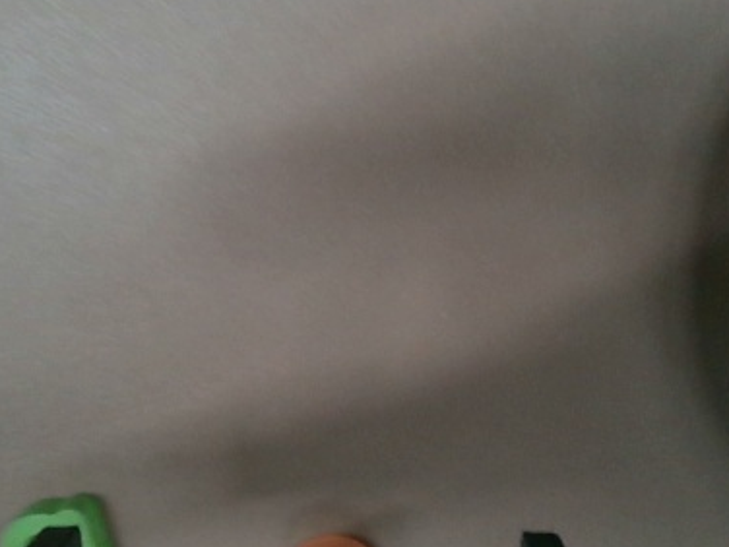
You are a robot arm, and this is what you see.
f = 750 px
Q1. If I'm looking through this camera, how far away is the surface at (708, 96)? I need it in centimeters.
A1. 17.3 cm

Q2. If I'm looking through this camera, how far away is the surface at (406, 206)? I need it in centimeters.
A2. 17.8 cm

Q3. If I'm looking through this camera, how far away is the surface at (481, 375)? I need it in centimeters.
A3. 18.7 cm

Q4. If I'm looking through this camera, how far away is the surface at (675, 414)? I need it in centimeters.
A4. 19.0 cm

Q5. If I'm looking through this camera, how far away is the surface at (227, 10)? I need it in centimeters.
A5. 16.8 cm

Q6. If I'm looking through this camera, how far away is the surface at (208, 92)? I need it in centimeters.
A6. 17.2 cm

